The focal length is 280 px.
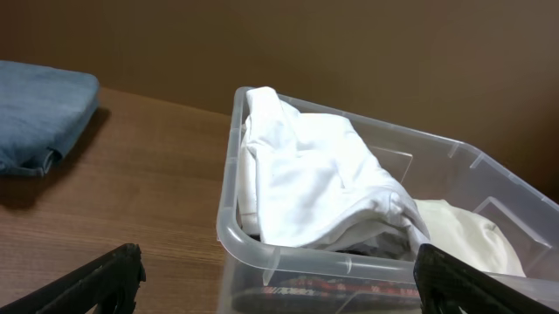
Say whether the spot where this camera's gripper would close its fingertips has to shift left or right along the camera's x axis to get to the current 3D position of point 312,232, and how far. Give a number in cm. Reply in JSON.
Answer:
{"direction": "right", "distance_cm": 2.2}

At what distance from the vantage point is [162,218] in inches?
12.49

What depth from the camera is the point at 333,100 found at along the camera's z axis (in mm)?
612

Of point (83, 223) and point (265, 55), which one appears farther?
point (265, 55)

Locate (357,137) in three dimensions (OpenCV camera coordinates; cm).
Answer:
(9.8, -2.6, 36.1)

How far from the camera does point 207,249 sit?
0.30 metres

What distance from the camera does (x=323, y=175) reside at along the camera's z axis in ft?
0.82

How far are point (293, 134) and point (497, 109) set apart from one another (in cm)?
62.4

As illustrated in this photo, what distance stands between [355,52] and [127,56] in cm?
43.7

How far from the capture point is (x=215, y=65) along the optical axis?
0.55m

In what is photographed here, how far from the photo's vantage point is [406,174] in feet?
1.48

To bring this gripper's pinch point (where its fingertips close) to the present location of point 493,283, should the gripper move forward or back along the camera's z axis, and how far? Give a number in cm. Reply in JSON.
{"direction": "back", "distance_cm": 2.9}

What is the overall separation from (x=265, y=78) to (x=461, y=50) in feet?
1.33

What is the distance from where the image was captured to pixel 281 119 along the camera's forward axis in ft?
0.98

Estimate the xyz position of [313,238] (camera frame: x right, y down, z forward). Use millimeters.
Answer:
(21, 51, 180)

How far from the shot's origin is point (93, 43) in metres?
0.51

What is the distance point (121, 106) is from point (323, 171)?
16.70 inches

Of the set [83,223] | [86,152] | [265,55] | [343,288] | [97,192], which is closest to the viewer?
[343,288]

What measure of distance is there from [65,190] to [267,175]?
0.24m

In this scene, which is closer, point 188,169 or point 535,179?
point 188,169

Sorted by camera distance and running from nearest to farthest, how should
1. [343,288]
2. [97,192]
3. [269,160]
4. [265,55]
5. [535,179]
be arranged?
[343,288]
[269,160]
[97,192]
[265,55]
[535,179]

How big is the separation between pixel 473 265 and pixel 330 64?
41.7 centimetres

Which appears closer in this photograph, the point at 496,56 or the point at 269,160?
the point at 269,160

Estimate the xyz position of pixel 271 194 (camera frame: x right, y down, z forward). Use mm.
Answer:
(-7, 28, 215)

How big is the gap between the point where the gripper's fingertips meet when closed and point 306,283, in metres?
0.09

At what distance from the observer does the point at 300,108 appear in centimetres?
37.8

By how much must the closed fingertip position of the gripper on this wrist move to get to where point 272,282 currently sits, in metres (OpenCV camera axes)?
(-0.003, 0.039, 0.070)
